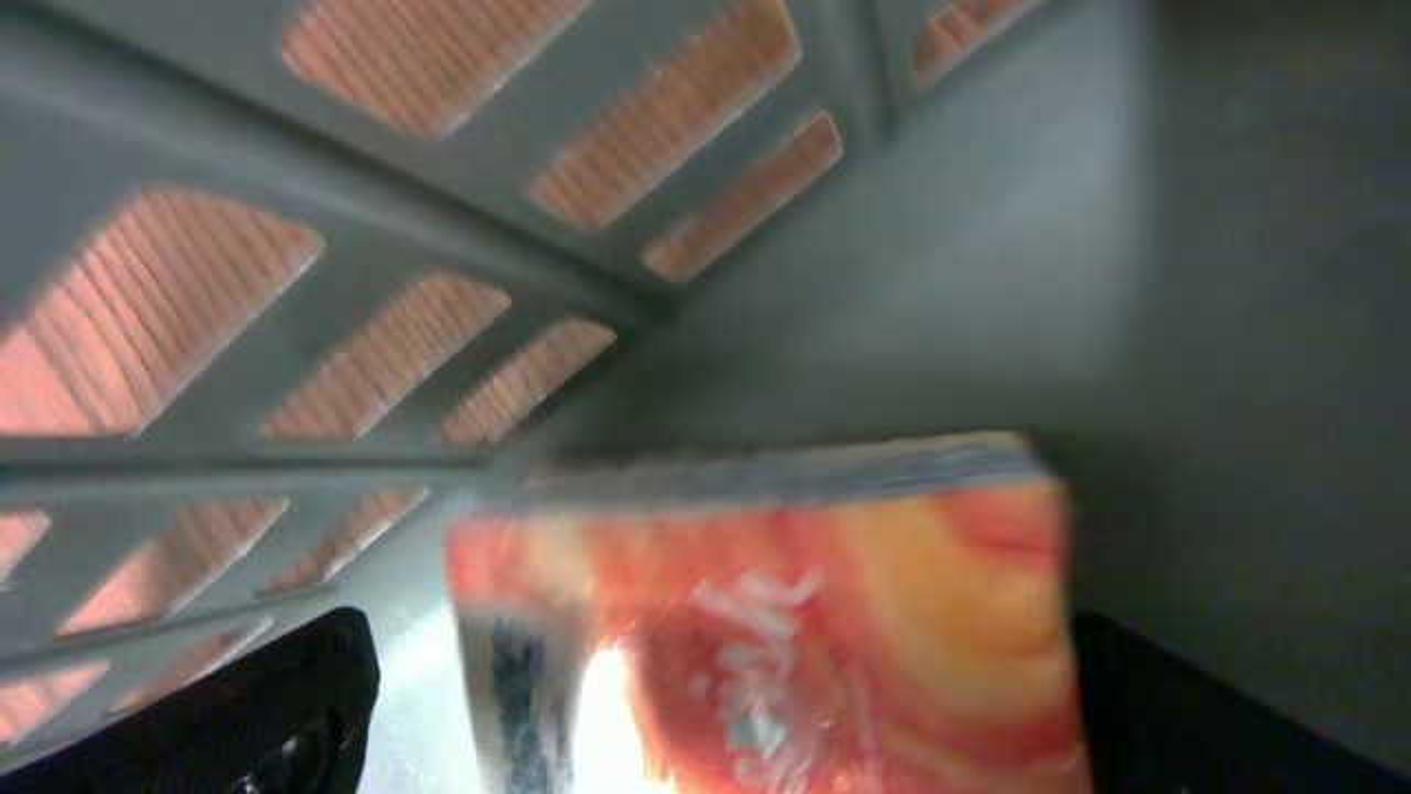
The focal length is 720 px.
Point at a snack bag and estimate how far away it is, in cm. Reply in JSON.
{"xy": [761, 625], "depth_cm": 7.3}
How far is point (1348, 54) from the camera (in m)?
0.084
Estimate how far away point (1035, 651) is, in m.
0.070
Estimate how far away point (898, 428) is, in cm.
10.0
